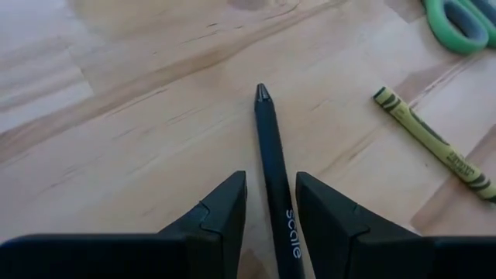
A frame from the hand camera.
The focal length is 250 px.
the move, not forward, that aims the claw at the green-handled scissors seen at x=457, y=22?
153 millimetres to the right and 77 millimetres up
What offset, measured in the gripper's frame, separates the fingertips from the green crayon seen at x=430, y=143?
92 millimetres to the right, 6 millimetres up and 35 millimetres forward
How far away along the pointing direction is the green-handled scissors seen at x=457, y=22 from the gripper fingertips?
120 millimetres
From where this photo was taken, how far away is the black pen seen at x=275, y=186?
111 millimetres
